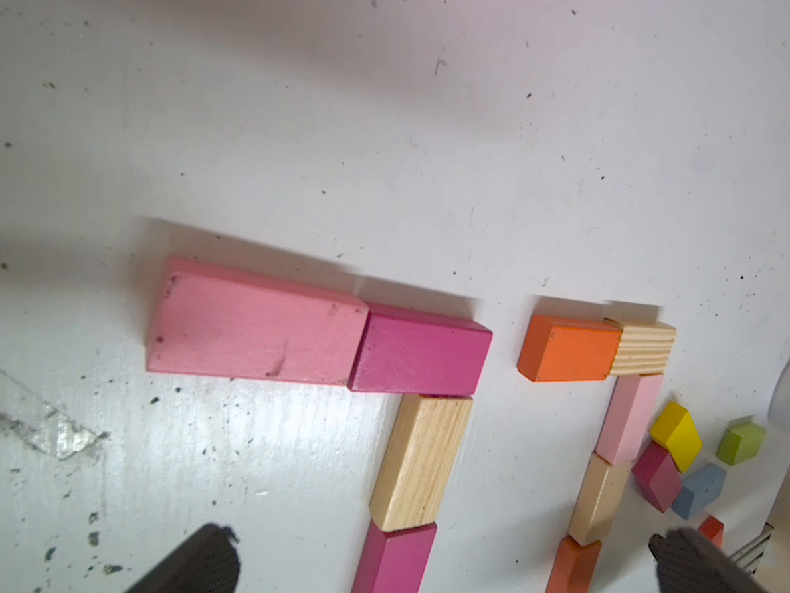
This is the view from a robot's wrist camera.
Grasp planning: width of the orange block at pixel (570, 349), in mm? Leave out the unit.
32
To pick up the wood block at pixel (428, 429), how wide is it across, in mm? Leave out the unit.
31
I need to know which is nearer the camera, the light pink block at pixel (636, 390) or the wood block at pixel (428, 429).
wood block
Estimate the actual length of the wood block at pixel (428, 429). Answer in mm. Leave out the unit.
59
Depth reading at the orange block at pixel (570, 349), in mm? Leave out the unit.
226
